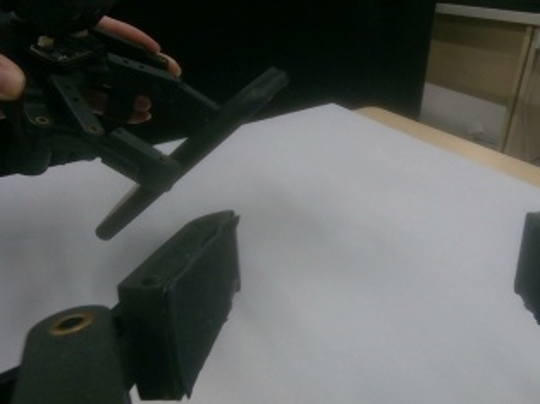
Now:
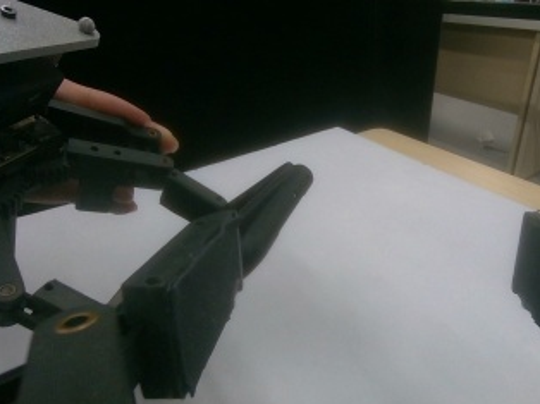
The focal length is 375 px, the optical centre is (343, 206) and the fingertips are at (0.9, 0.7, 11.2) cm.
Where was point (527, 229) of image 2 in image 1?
[480, 113]
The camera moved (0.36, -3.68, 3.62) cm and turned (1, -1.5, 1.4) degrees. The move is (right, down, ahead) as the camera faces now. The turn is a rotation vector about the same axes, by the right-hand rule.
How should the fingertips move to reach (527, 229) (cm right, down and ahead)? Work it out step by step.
Same point in image 1: (480, 113)
Lens distortion: small
Corrected for the turn = (480, 113) rotated by (-1, 1.5, -1.4) degrees = (488, 116)
Parallax in y = 116 − 229 = -113 px
Pixels from centre = 116 − 206 = -90 px
Depth = (focal length × move down − pixels from centre × move ahead) ÷ parallax = (375 × (-3.68) − (-90) × 3.62) ÷ (-113) = (-1380 − (-325.8)) ÷ (-113) = -1054.2 ÷ (-113) = 9.3 cm
Right of the camera = (x − centre x) × depth ÷ focal length = (527 − 343) × 9.3 ÷ 375 = 4.6 cm
Down from the camera = (y − centre y) × depth ÷ focal length = (229 − 206) × 9.3 ÷ 375 = 0.6 cm
From the fingertips = (right, down, depth) − fingertips = (4.6, 0.6, 9.3) − (0.9, 0.7, 11.2) = (3.7, -0.1, -1.9) cm
Between the fingers? maybe
